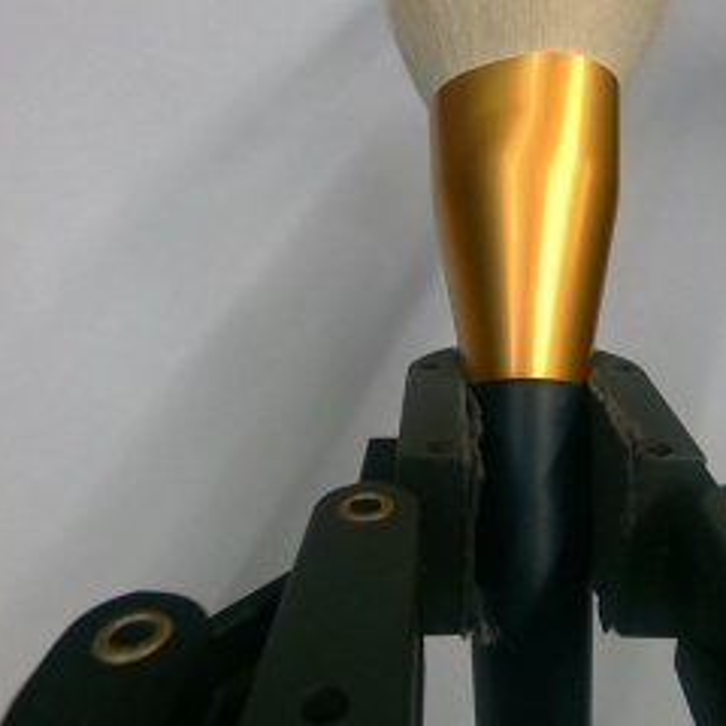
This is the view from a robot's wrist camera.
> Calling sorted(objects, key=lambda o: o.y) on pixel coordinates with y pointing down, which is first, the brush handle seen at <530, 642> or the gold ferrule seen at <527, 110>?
The gold ferrule
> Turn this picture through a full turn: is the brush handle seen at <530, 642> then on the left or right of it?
Right
